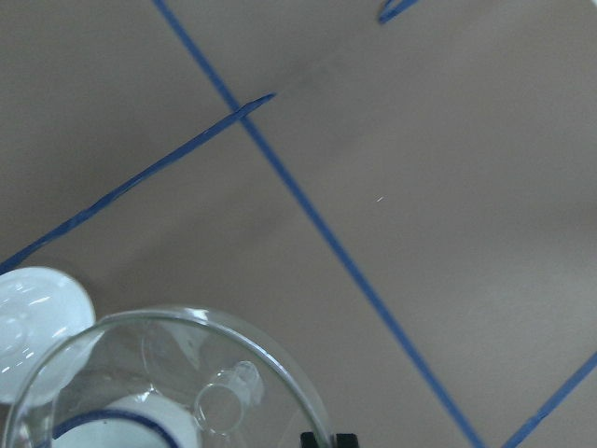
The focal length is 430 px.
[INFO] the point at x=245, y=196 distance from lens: 41 centimeters
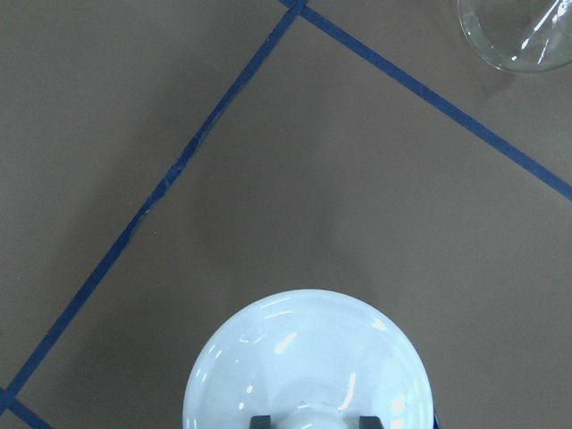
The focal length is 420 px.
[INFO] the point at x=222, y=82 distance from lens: 33 centimeters
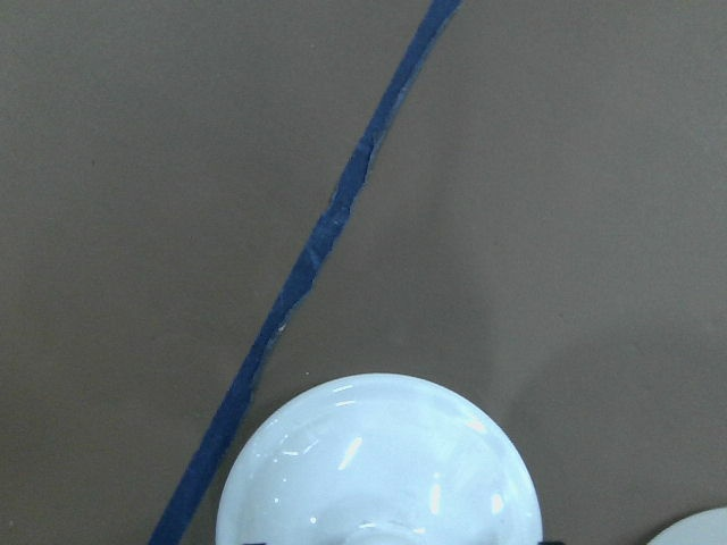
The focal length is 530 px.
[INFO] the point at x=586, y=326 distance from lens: 19 centimeters
